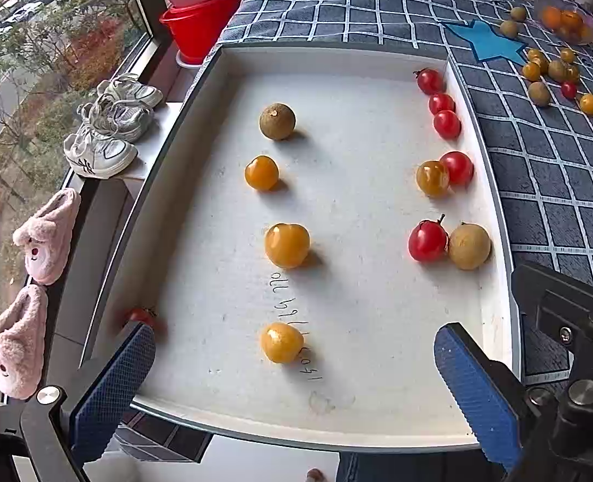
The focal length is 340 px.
A straight line from the brown longan at x=277, y=122 to the spot at pixel x=415, y=90 would be 13 cm long.
Of the spot at pixel x=143, y=124 and the white tray at x=344, y=422, the one sitting further away is the spot at pixel x=143, y=124.
As the crow flies, the white tray at x=344, y=422 to the tan longan at x=470, y=245 is 11 cm.
The brown longan at x=277, y=122 lies at roughly 22 cm from the camera.
The yellow tomato at x=433, y=179 sits 19 cm from the camera.
Weighing the spot at pixel x=78, y=401 against the tan longan at x=470, y=245 for camera distance, the nearer is the spot at pixel x=78, y=401.
The camera sees the spot at pixel x=221, y=375 at a depth of 16 cm.
Along the camera's viewing axis, the spot at pixel x=177, y=451 is 24 cm out.
